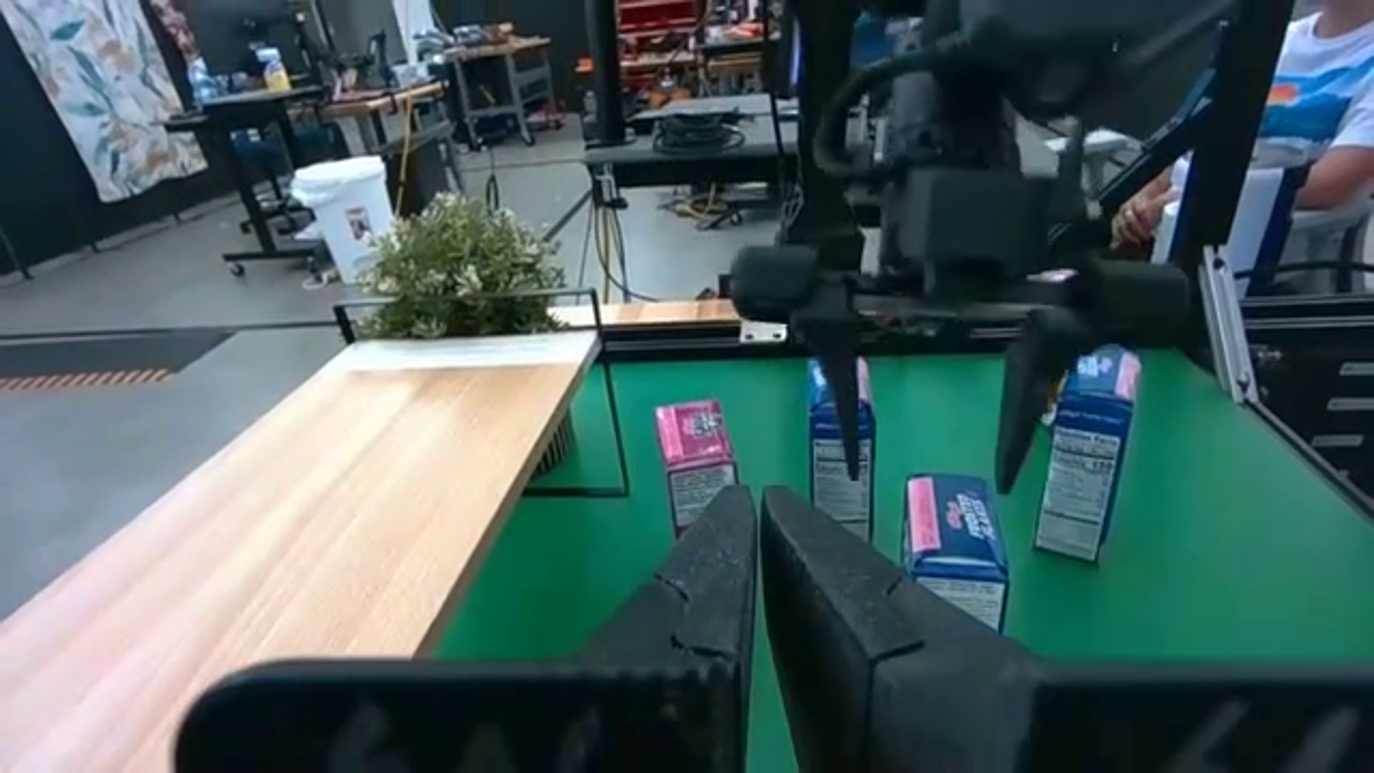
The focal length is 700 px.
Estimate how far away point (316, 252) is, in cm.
371.8
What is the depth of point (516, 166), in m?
4.818
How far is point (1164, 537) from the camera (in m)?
0.471
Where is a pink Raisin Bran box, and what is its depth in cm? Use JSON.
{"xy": [694, 439], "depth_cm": 41.3}
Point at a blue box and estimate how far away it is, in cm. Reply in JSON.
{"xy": [952, 524], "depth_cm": 32.5}
